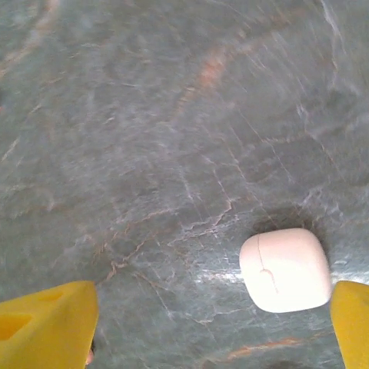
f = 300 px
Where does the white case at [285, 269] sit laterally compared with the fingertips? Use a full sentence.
The off-center distance of the white case at [285, 269] from the gripper centerline is 3.7 cm to the right.
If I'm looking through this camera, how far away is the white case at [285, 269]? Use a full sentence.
The z-distance from the camera to the white case at [285, 269] is 15.2 cm.
